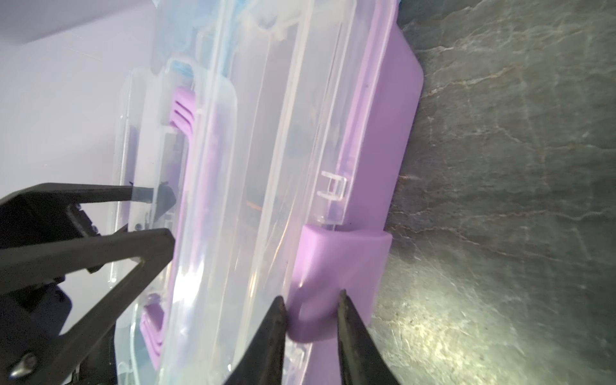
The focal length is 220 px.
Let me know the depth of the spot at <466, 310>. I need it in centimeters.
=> 12.0 centimetres, roughly.
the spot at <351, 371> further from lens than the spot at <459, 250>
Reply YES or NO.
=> NO.
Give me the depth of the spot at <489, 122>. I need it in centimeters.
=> It's about 11.9 centimetres away.
